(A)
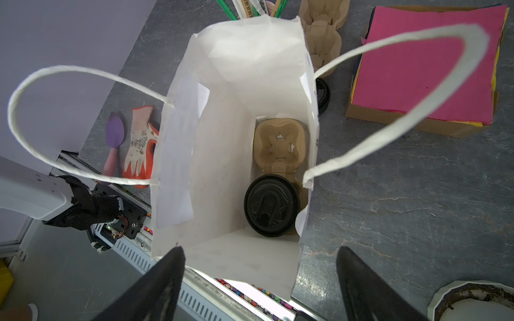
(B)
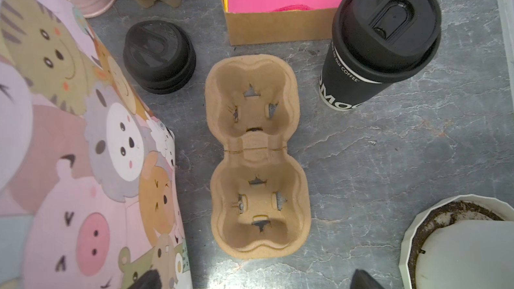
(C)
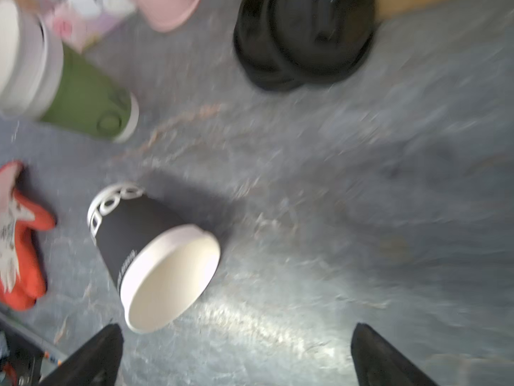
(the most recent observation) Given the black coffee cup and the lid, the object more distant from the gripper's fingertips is the lid.
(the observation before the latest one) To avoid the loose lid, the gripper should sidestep right.
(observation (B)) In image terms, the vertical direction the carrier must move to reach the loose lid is up.
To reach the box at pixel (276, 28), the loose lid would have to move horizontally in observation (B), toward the right.
